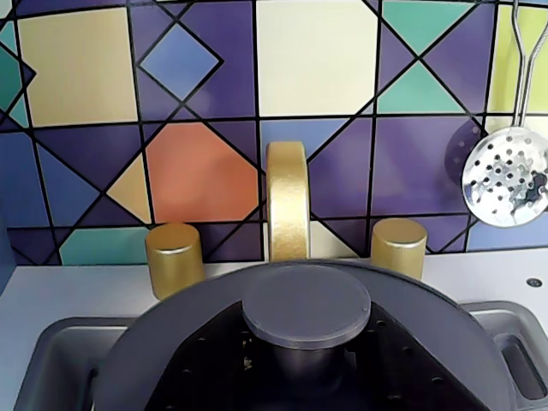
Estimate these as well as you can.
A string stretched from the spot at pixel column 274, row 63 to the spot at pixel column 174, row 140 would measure 0.06 meters.
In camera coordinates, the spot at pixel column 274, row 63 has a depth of 0.26 meters.
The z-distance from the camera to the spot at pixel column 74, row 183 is 0.29 meters.
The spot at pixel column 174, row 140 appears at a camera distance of 0.28 meters.
